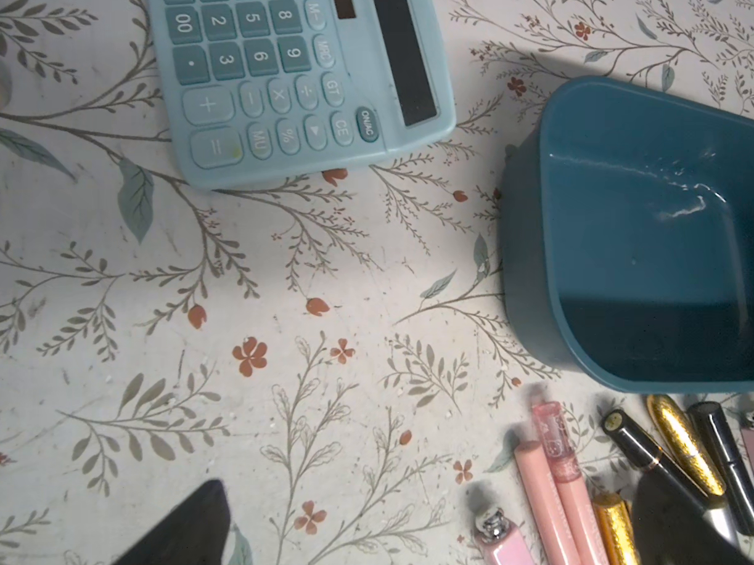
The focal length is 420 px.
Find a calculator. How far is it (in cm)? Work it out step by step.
Pixel: (301, 61)
Edges: (161, 81), (439, 32)
Apparent size = sqrt((439 - 161)^2 + (81 - 32)^2) = 282 px
Physical size: about 14.6 cm
Depth = focal length * physical size / apparent size = 420 * 14.6 / 282 = 21.7 cm
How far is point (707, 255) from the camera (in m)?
0.326
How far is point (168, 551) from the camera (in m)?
0.074
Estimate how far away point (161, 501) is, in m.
0.184
